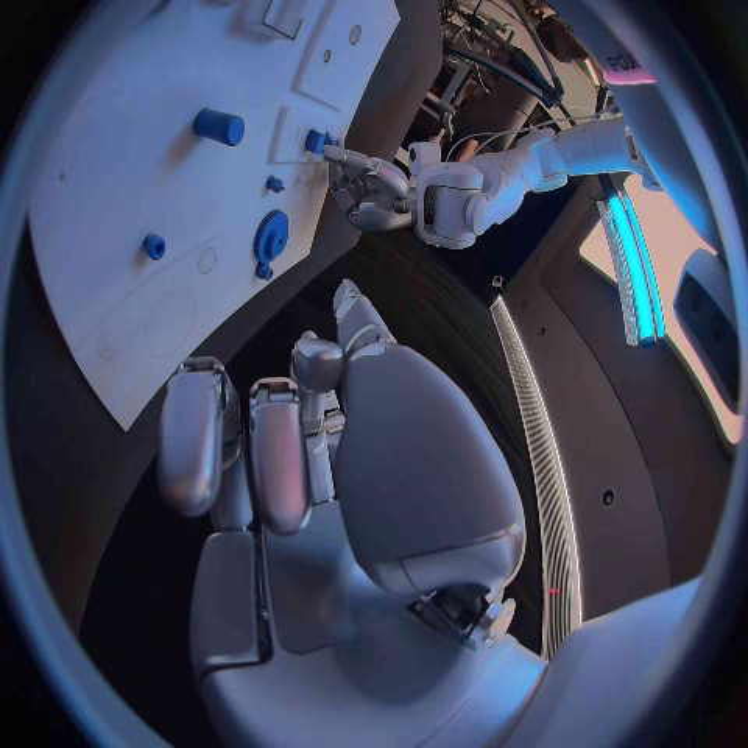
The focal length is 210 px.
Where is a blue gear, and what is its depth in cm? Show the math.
Position in the image: (273, 237)
Opposite edges: (258, 276), (280, 211)
Apparent size = √((280 - 258)² + (276 - 211)²) = 69 px
Actual size ≈ 7.7 cm
Distance from the camera = focal length · actual size / apparent size = 210 · 7.7 / 69 = 23.4 cm
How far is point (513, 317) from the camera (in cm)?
266.6
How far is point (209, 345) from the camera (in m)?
0.231
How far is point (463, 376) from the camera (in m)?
1.452
